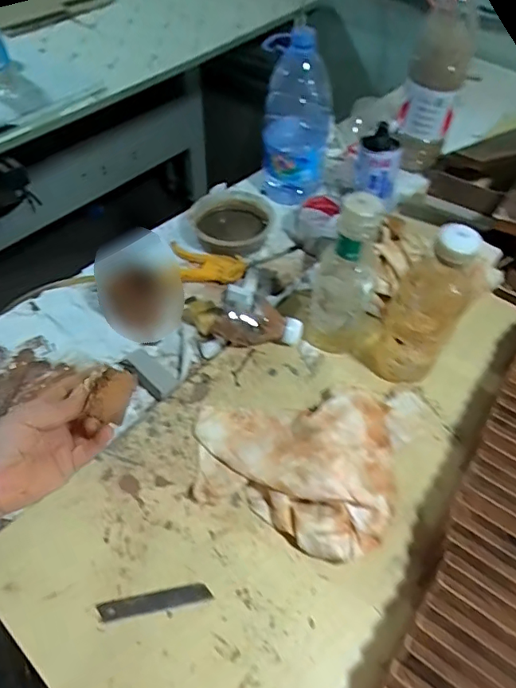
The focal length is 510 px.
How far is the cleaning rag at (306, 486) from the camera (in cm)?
50.3
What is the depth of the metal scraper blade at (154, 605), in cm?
45.3
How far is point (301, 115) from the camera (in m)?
0.705
